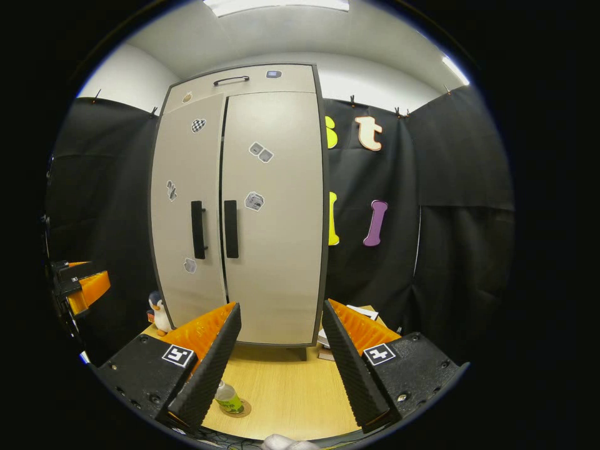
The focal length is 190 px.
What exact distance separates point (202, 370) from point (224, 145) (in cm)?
46.9

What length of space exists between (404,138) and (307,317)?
1.438 meters

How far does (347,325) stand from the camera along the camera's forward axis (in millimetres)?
105

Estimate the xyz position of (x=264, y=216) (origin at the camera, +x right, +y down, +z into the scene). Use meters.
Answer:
(-0.078, -0.022, 0.417)

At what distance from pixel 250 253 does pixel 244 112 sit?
0.415m

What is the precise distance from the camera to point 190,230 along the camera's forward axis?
40.7 centimetres

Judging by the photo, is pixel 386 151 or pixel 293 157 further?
pixel 386 151

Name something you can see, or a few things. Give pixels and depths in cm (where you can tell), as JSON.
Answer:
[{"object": "penguin toy", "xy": [159, 312], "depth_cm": 47.0}, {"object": "small green bottle", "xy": [227, 399]}, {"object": "doors", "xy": [222, 205], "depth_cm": 40.4}]

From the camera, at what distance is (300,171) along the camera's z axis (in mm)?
426

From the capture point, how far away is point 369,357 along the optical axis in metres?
0.061

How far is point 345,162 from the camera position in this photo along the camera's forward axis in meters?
1.038

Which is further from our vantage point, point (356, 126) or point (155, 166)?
point (356, 126)

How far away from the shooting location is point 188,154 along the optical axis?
0.391 meters

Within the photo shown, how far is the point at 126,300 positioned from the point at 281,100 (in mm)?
1138

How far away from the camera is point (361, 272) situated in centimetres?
110.1

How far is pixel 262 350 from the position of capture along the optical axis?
540 mm

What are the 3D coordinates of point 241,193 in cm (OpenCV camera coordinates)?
(-12.8, -8.1, 40.3)

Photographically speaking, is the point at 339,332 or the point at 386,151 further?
the point at 386,151
